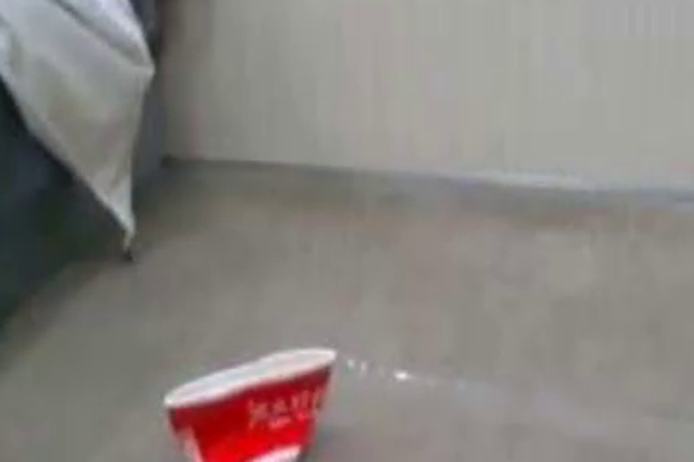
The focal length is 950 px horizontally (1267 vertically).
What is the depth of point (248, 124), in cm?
142.5
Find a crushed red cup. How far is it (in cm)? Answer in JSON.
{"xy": [244, 422], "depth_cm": 85.4}
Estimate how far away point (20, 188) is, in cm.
109.1
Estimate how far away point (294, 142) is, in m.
1.407
